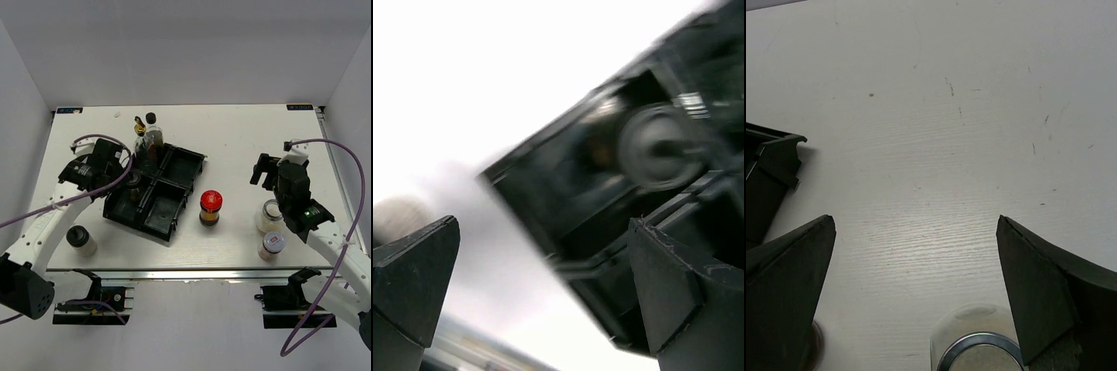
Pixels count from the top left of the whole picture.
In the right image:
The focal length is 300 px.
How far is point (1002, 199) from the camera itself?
0.34 m

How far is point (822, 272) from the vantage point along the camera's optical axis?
0.434 feet

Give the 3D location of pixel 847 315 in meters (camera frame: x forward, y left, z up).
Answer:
(0.319, 0.090, -0.138)

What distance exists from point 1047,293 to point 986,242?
0.24m

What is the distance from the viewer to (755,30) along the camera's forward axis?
502 millimetres

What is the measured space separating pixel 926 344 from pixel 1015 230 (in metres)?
0.23

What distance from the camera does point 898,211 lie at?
35.4cm

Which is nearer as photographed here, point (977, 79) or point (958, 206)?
point (958, 206)

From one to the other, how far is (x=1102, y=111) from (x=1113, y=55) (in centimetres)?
8.8

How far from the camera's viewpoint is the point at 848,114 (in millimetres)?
415

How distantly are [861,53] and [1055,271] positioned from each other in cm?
45.2

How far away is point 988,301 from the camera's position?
0.31m

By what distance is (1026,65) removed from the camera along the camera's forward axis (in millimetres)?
405

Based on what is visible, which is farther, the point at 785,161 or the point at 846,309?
the point at 785,161

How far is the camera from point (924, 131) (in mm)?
390

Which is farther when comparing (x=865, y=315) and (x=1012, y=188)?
(x=1012, y=188)

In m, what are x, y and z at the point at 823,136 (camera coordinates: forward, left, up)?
(0.407, 0.146, 0.065)
